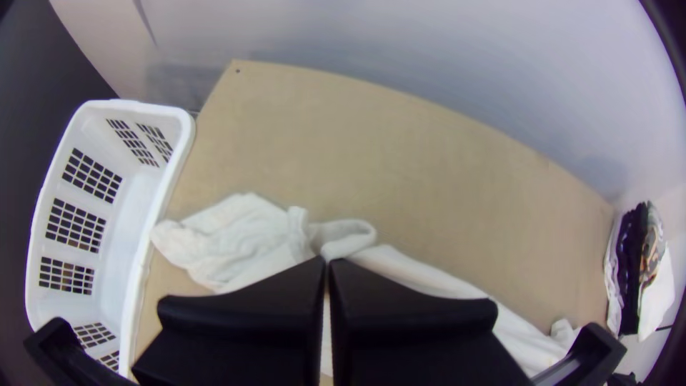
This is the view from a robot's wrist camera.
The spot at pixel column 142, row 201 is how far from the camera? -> Roughly 51.6 centimeters
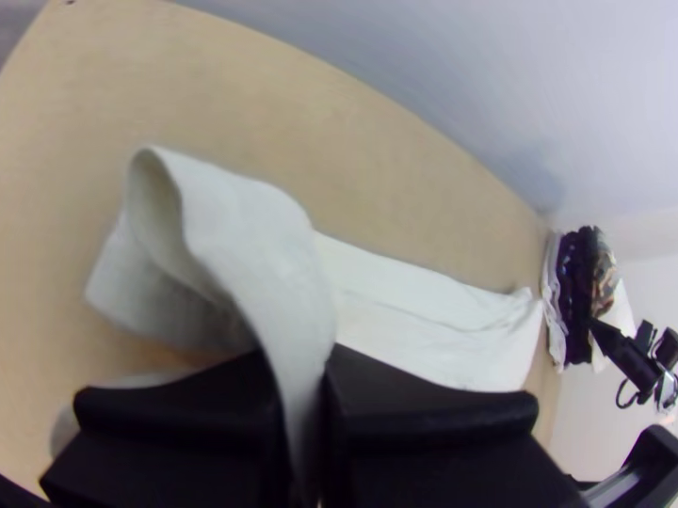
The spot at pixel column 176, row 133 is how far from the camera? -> Roughly 20.2 centimeters
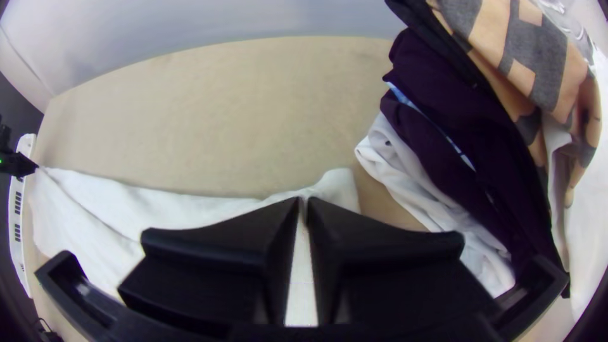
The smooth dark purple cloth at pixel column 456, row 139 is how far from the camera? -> Roughly 12.1 centimeters
